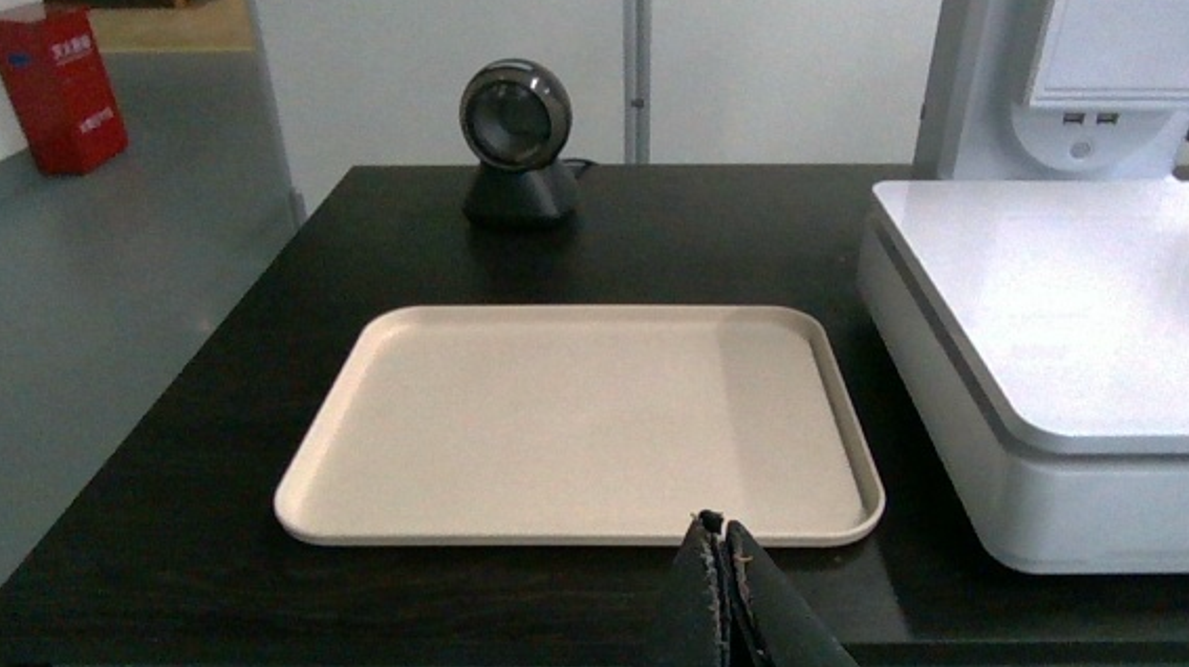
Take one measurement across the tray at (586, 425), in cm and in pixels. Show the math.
Physical size ≈ 30.0 cm
Opposite edges: (313, 425), (858, 425)
Size in pixels = 858 - 313 = 545 px
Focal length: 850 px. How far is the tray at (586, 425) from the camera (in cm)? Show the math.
Depth = focal length · physical size / size in pixels = 850 · 30.0 / 545 = 46.8 cm
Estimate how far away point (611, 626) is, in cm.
36.4
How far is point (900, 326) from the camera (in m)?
0.489
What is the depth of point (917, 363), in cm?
45.7
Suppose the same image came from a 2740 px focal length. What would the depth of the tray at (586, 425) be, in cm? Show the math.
Depth = focal length · physical size / size in pixels = 2740 · 30.0 / 545 = 150.8 cm
